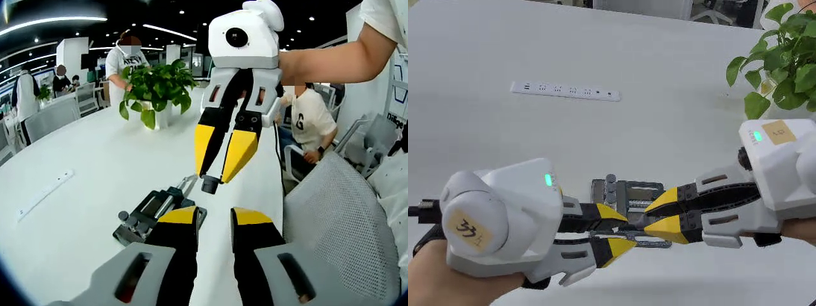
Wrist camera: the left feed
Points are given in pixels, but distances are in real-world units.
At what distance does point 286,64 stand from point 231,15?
0.368ft

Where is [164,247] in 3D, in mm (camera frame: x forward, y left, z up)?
(65, 19, -46)

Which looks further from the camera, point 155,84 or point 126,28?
point 126,28

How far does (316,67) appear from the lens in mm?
175

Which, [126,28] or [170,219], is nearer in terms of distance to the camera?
[170,219]

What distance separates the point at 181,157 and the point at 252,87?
36.9 centimetres

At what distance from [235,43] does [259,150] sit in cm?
45.9

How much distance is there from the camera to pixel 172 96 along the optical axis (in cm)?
57.6

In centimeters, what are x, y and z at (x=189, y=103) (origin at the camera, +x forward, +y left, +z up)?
(65.7, 6.2, 21.3)

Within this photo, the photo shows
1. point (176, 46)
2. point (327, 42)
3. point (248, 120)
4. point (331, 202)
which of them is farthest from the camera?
point (176, 46)

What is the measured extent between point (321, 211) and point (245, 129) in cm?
23.9

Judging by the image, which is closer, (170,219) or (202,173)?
(170,219)

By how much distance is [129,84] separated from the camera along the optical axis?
0.59m

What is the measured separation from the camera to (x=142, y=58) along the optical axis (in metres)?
1.33

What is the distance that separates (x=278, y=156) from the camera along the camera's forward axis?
0.51 meters

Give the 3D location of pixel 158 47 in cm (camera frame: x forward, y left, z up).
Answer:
(524.6, 196.4, 422.3)

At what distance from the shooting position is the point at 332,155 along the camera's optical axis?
234 mm

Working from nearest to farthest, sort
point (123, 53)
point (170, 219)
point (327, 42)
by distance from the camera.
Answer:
point (170, 219) < point (123, 53) < point (327, 42)

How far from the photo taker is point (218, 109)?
0.16 meters

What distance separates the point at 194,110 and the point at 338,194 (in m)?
0.88

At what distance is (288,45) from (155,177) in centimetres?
651.0

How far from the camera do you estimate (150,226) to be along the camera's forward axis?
23.0cm

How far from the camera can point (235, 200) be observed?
1.140 feet
